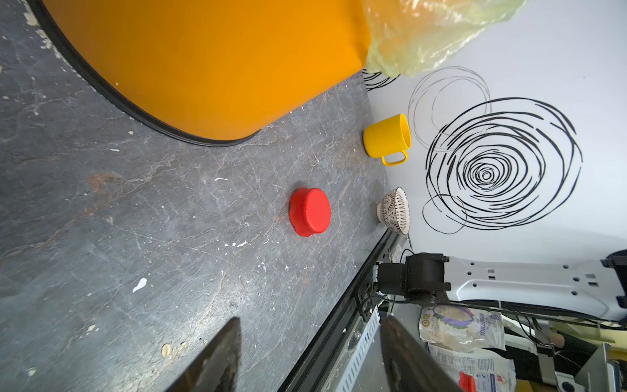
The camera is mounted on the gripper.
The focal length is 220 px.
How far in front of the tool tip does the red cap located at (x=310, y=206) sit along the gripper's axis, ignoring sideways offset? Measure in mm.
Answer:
215 millimetres ahead.
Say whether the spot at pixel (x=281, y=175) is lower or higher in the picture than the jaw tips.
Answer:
The spot at pixel (x=281, y=175) is higher in the picture.
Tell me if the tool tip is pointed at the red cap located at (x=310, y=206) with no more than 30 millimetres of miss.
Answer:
No
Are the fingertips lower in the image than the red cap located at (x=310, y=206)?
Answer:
Yes.
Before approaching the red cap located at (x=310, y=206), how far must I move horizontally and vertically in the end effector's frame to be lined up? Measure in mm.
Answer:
The gripper should go 2 millimetres left and 64 millimetres down.
